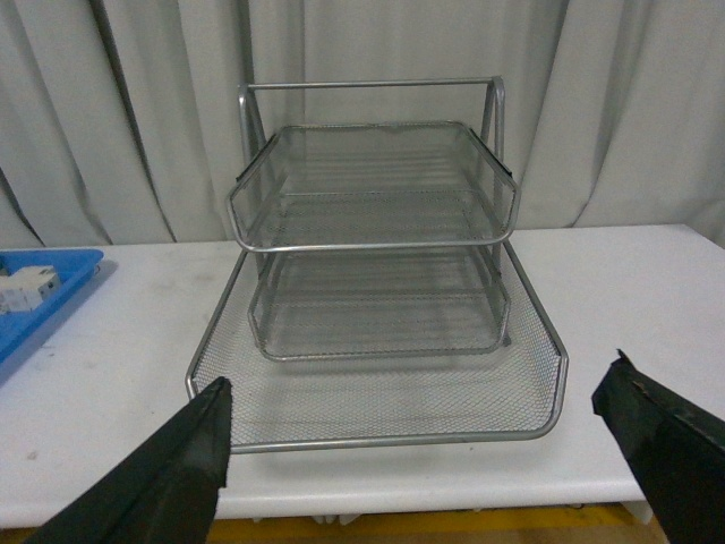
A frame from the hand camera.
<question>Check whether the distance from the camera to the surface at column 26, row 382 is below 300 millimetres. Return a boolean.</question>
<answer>false</answer>
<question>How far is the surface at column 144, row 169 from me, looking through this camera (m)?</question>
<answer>approx. 0.685 metres</answer>
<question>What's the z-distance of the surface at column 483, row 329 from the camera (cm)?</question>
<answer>approx. 54.0 centimetres</answer>
